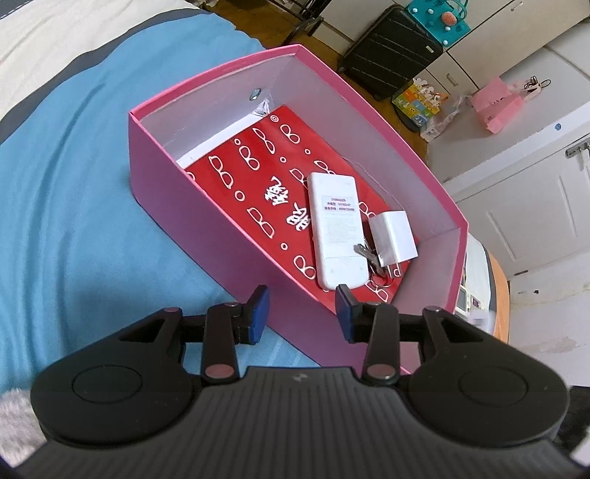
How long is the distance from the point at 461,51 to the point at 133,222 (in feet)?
5.74

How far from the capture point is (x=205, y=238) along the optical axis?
17.5 cm

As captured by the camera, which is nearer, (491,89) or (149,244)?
(149,244)

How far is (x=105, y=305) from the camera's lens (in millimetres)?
169

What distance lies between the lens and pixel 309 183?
10.79 inches

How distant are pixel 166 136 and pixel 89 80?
165 mm

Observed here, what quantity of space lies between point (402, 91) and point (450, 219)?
148.2 centimetres

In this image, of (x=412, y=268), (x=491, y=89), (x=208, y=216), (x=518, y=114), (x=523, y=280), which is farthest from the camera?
(x=523, y=280)

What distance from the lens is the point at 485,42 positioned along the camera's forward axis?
1.01 meters

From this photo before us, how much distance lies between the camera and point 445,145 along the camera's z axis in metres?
1.44

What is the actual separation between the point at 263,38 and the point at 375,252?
49.98 inches

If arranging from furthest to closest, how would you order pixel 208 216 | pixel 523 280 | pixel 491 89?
pixel 523 280
pixel 491 89
pixel 208 216

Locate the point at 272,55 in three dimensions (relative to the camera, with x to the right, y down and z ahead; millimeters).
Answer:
(-24, -166, 227)

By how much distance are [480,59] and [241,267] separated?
178.0cm

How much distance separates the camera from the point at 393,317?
8.8 cm

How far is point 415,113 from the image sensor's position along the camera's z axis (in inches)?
59.36

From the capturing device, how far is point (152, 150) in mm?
141

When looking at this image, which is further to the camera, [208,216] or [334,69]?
[334,69]

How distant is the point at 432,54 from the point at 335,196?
52.93 inches

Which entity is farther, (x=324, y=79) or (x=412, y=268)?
(x=412, y=268)

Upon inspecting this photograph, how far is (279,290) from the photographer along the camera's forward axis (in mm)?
159

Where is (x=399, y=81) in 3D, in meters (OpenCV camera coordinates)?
(0.560, -0.814, 1.286)

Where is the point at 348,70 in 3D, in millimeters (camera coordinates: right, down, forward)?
(279, -872, 1324)
